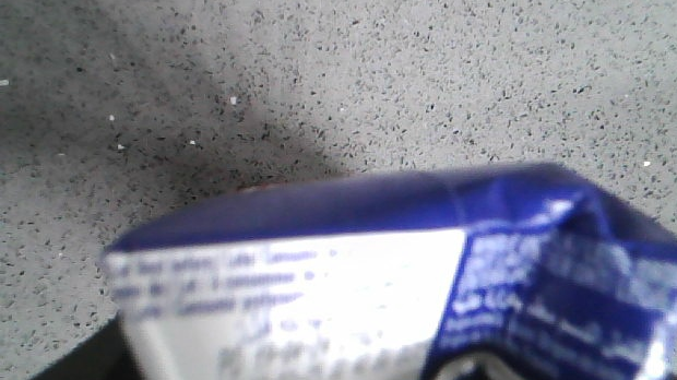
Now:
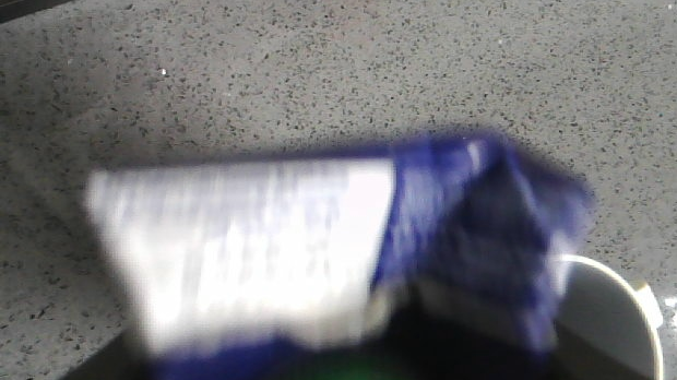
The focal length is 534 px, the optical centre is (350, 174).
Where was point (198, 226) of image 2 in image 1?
moved
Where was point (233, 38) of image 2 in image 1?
out of view
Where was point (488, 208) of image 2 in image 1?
moved
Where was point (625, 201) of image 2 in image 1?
out of view
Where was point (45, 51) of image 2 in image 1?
out of view
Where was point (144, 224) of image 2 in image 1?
moved
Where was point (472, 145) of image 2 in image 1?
moved
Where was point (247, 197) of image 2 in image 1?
moved
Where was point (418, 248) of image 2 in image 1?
moved
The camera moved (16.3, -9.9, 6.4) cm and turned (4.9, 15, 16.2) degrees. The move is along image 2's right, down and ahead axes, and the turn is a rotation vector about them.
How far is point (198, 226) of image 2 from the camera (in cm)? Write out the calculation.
Match in image 1: it moved, so can't triangulate
Depth: about 7.6 cm
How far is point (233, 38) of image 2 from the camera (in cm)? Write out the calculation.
Match in image 1: out of view, so can't triangulate
Depth: about 31.0 cm
